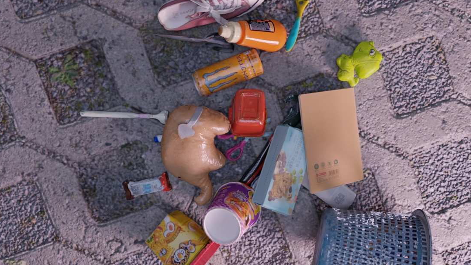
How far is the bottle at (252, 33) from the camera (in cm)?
80.4
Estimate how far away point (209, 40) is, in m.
0.842
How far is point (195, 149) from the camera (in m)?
0.789
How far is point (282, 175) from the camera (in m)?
0.797
